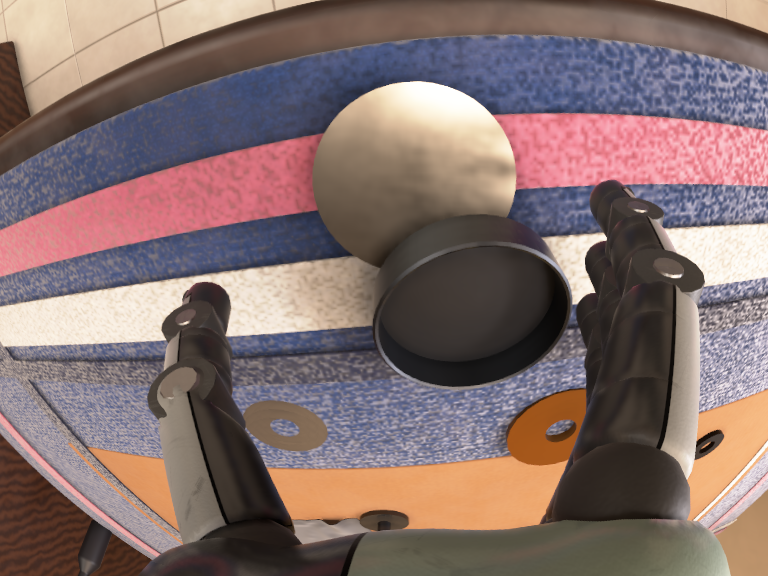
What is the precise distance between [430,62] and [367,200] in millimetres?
74

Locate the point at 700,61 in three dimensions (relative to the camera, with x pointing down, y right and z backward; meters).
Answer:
(-0.128, 0.178, -0.142)

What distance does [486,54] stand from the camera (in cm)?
15.7

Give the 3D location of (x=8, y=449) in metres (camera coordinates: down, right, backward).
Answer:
(0.436, -1.013, -0.637)

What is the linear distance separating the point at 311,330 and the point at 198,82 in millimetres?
164

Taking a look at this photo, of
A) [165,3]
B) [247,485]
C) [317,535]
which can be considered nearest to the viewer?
[247,485]

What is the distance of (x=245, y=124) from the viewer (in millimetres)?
178

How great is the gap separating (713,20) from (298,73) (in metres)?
0.25

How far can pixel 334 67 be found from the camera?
0.535 feet

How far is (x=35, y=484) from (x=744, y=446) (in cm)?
160.7

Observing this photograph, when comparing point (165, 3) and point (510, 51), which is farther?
point (165, 3)

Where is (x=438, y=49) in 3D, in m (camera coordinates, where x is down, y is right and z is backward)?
(-0.111, 0.025, -0.157)

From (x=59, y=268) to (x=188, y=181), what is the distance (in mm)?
156

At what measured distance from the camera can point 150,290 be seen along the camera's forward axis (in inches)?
9.12

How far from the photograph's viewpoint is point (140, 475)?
0.41m

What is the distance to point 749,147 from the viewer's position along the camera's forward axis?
16.0cm

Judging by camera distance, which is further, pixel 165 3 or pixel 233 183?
pixel 165 3

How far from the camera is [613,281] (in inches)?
4.07

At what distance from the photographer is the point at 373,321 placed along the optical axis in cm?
19.8

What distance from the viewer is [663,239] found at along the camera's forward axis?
0.251 feet

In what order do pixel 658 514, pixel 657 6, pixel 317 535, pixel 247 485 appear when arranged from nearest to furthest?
pixel 658 514, pixel 247 485, pixel 657 6, pixel 317 535

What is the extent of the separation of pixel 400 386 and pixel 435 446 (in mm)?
88

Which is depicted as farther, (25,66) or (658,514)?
(25,66)
